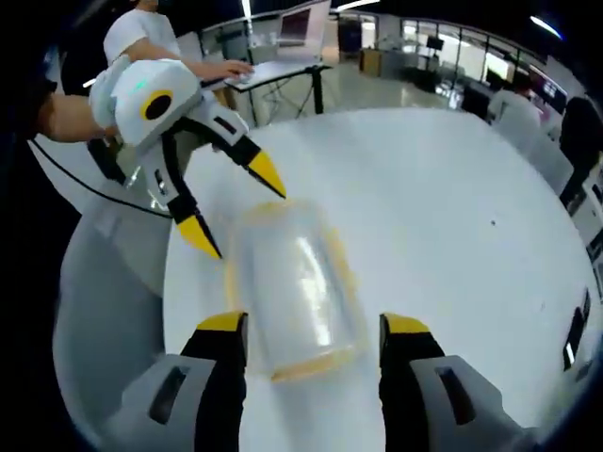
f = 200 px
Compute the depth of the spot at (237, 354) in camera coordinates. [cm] 6.5
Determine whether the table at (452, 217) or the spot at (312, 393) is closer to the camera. spot at (312, 393)
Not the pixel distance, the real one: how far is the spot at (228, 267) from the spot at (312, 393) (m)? 0.196
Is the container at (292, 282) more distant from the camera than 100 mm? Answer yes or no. Yes
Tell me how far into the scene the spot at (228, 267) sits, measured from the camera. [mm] 262
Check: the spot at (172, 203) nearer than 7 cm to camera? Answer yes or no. No
